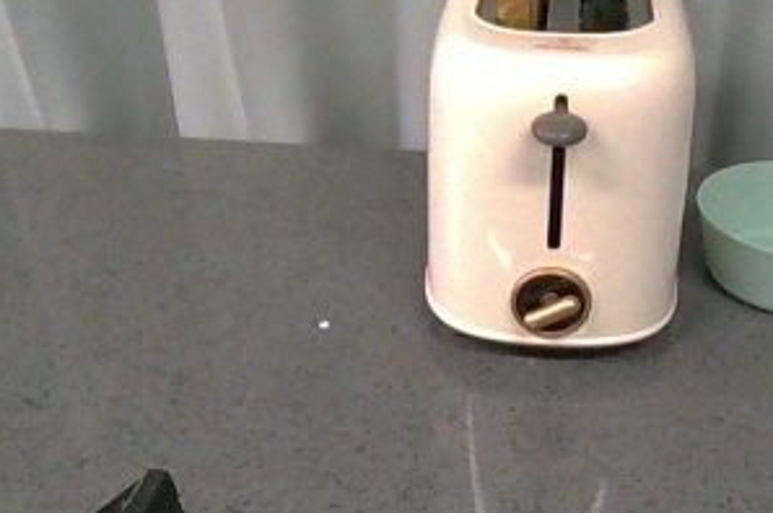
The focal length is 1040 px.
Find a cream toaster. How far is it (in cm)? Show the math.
Position in the image: (561, 120)
Edge pixels: (428, 144), (688, 148)
Span in pixels = √((688 − 428)² + (148 − 144)²) = 260 px
True span ≈ 12.4 cm
Distance = focal length × true span ÷ span in pixels = 1040 × 12.4 ÷ 260 = 49.6 cm
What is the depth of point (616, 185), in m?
0.480
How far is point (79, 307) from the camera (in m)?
0.591
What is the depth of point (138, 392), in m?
0.521
